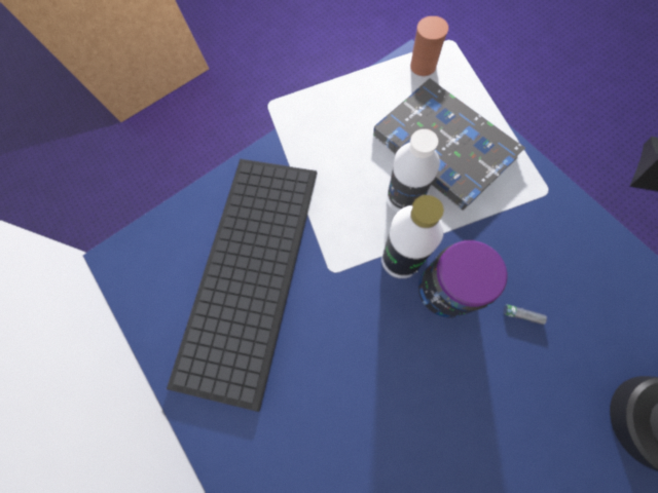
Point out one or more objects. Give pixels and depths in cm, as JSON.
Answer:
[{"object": "battery", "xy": [524, 314], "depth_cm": 45.0}, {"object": "bottle", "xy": [413, 236], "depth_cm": 35.1}, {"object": "keyboard", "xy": [245, 287], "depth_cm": 48.2}, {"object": "jar", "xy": [463, 279], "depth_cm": 37.0}]

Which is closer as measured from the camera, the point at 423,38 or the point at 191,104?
the point at 423,38

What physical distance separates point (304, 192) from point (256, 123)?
41.49 inches

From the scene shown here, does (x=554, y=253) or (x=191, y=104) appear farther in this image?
(x=191, y=104)

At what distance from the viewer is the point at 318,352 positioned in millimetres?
466

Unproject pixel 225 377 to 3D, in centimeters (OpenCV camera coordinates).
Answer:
(-13.7, 17.4, 44.7)

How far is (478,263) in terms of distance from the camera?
0.375 m

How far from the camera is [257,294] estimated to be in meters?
0.478

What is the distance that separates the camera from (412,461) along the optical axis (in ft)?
1.378

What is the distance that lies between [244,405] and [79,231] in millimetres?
1286

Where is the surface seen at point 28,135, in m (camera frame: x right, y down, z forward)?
(-1.335, -0.495, 1.498)

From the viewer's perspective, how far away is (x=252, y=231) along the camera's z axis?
0.508 meters

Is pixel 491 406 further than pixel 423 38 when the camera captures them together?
No

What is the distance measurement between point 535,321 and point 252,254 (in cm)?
40.2

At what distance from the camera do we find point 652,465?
1.244 ft

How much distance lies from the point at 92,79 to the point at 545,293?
1605 mm

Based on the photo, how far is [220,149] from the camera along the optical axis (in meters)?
1.412

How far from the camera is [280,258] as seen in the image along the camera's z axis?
492 mm
